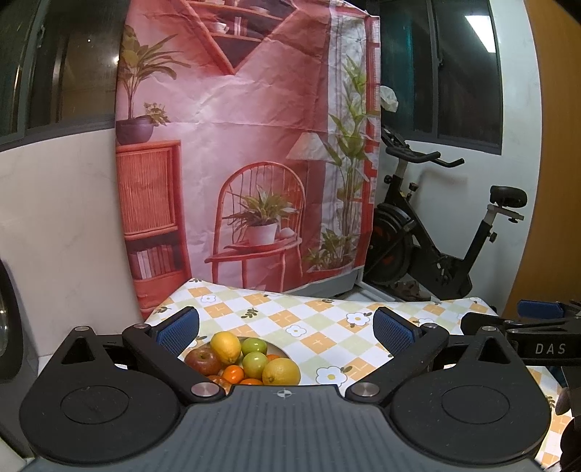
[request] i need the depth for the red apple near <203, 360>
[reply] around 39.3 centimetres
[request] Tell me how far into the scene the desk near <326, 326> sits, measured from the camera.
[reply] around 58.9 centimetres
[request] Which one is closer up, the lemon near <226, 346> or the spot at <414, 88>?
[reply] the lemon near <226, 346>
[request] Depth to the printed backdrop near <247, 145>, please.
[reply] around 93.5 centimetres
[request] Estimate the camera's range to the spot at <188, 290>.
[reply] around 70.8 centimetres
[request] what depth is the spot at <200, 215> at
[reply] around 91.6 centimetres
